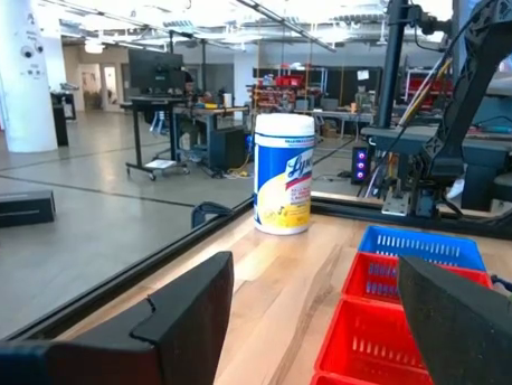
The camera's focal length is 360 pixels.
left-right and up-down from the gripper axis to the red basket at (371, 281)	right 4.0 inches, then down 7.6 inches
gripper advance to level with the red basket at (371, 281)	12.0 inches
